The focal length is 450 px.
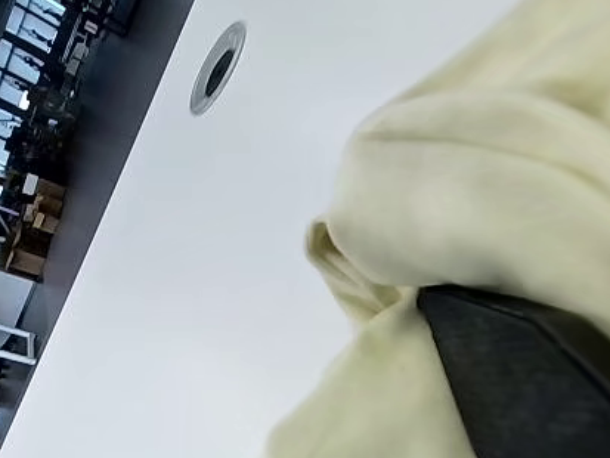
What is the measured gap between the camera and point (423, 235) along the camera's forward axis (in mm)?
86

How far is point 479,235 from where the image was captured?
0.087 m

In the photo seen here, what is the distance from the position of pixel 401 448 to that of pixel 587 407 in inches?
1.52

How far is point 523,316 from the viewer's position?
0.067 m

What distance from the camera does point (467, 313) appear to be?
0.075 metres

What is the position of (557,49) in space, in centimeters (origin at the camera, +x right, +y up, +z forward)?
(5.0, 3.5, 10.5)

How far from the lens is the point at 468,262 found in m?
0.085

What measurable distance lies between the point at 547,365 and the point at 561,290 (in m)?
0.023

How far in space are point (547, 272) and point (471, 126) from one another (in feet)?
0.093

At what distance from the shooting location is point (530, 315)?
6.6cm

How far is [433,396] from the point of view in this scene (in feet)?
0.272

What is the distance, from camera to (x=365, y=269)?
97mm

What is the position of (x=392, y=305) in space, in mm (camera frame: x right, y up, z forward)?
(17, -15, 91)

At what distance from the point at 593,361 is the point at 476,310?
18 millimetres

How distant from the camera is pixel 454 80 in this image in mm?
121

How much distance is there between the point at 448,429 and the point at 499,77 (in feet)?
0.254

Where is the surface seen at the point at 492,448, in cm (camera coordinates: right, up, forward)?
(2.9, -3.5, 7.1)
